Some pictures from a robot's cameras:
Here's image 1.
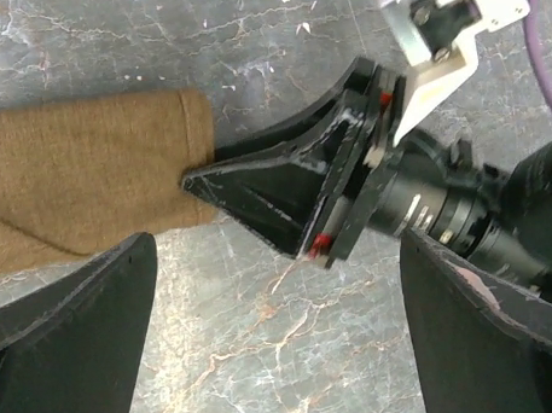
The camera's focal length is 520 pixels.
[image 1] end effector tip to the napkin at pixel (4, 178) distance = 18.0 centimeters
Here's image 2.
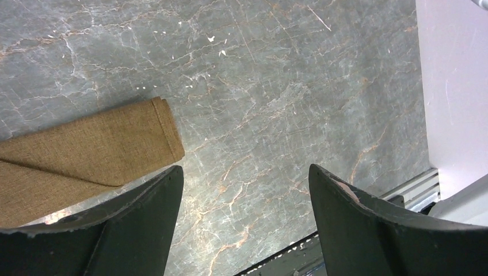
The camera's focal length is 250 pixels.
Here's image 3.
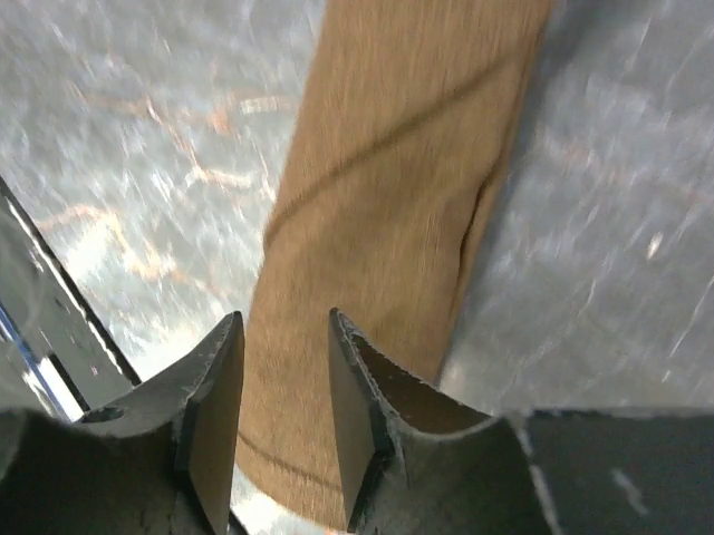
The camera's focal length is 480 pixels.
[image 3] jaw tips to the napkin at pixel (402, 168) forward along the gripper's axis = 4.8 centimeters
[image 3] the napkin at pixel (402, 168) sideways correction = right 3.9 centimeters
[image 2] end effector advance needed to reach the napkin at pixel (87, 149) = 7.6 centimeters
